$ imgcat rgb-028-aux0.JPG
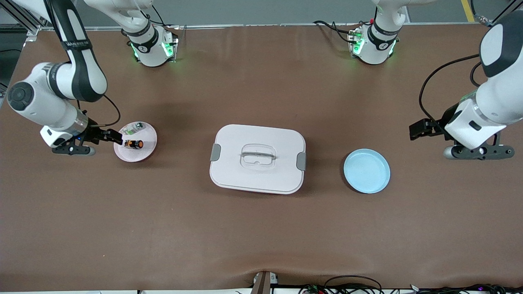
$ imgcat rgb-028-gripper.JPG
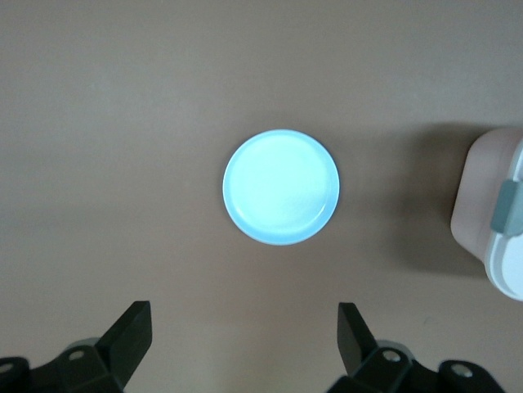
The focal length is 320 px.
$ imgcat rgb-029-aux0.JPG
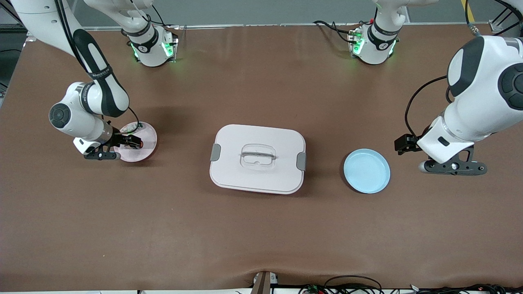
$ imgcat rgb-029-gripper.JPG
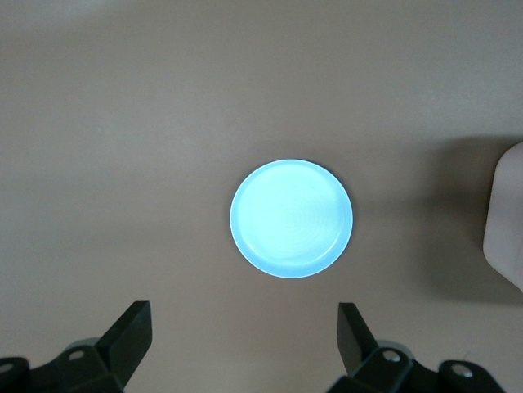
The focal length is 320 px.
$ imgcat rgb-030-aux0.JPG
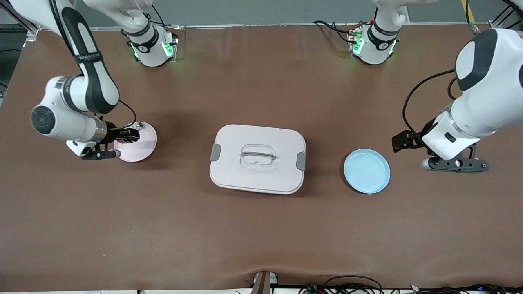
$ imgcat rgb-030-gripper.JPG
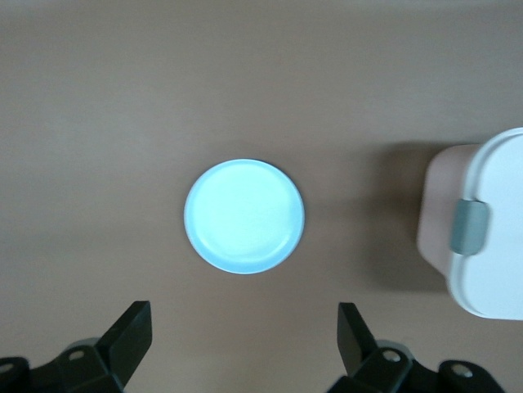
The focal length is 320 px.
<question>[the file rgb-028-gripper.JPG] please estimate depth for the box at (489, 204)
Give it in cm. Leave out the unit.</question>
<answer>41.6</answer>
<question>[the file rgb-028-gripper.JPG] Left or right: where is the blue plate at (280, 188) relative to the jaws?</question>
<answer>right</answer>
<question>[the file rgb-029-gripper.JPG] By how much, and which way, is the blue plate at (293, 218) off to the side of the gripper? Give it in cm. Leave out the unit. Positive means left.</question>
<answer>-5.5</answer>
